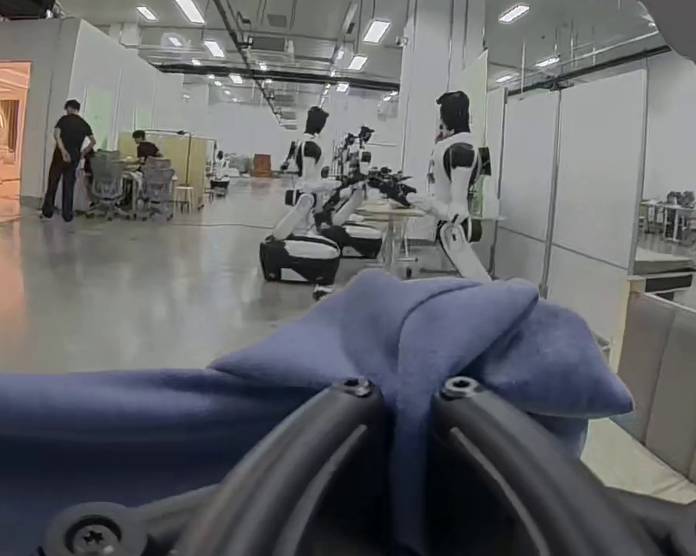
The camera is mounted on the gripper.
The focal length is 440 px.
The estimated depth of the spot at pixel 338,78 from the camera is 793 cm.
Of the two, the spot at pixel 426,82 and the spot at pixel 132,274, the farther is the spot at pixel 426,82.
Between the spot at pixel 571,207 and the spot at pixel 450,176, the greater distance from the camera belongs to the spot at pixel 571,207.
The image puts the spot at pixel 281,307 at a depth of 344 cm.
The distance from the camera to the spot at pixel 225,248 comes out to 526 cm.
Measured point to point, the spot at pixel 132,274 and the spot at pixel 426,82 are 460 cm apart.
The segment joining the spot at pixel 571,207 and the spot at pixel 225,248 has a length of 394 cm.
